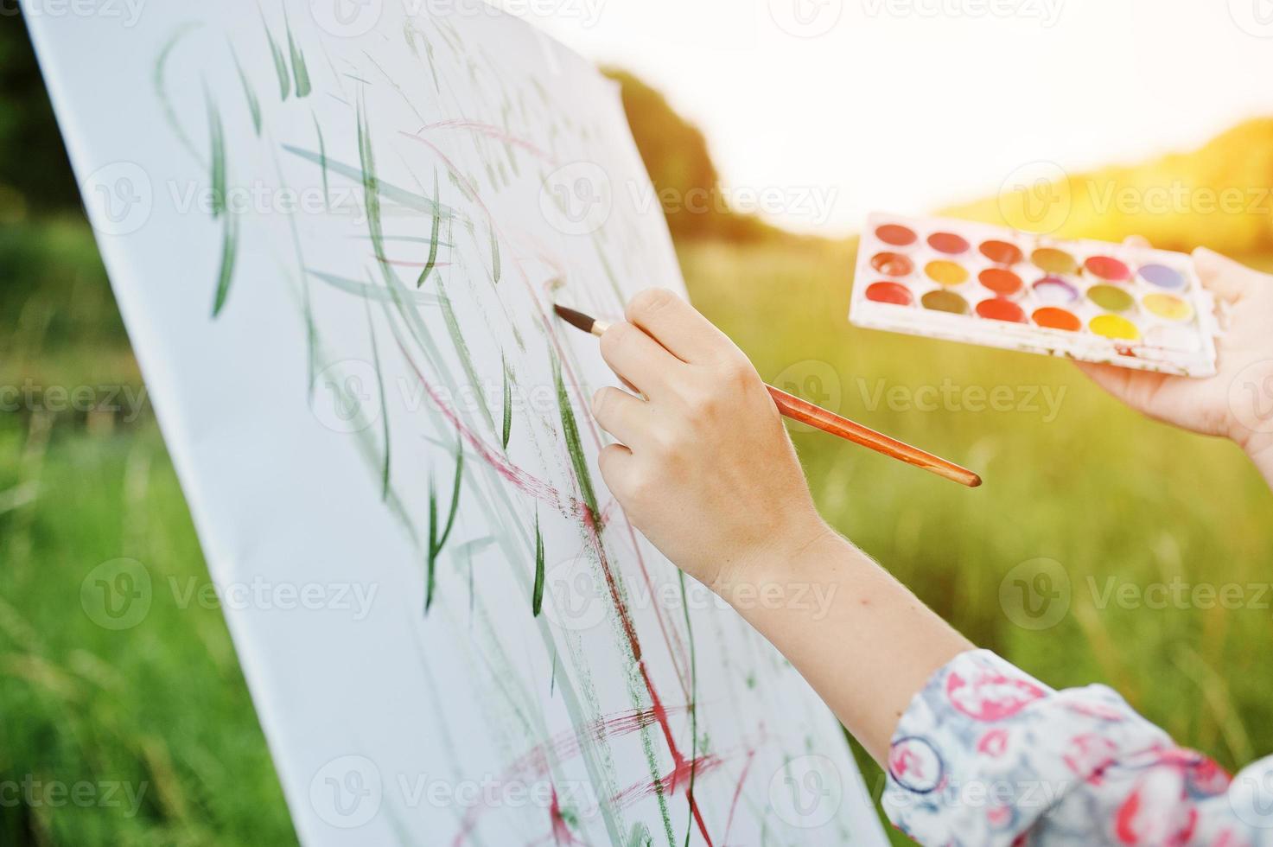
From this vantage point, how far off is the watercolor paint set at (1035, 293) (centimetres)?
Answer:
Roughly 53.8 centimetres.
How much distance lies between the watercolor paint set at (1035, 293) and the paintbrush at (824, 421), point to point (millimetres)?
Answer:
Roughly 210 millimetres.
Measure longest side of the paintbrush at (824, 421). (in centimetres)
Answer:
Roughly 15.8 centimetres.
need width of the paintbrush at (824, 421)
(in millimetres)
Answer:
Roughly 7 millimetres.
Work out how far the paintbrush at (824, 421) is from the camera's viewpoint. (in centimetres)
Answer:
Roughly 38.4 centimetres.
